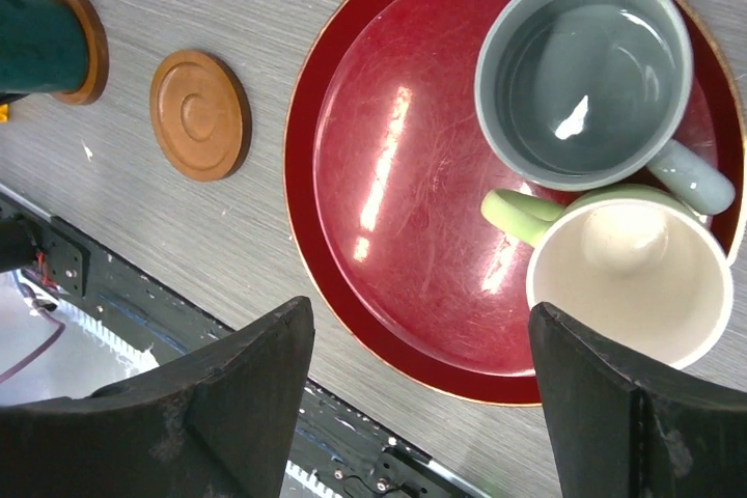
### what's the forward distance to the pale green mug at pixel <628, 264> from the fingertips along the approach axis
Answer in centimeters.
9.4 cm

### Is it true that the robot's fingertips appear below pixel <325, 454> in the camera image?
no

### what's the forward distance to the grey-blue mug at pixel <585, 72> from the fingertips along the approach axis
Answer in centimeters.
16.4 cm

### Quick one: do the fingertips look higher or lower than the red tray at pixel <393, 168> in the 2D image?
lower

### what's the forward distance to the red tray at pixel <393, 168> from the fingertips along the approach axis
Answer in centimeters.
18.0 cm

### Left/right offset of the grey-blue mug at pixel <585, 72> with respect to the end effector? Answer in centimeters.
right: 9.4 cm

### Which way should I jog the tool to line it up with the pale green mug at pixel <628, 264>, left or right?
right

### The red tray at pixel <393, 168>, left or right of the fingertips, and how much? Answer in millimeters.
left: 23 mm

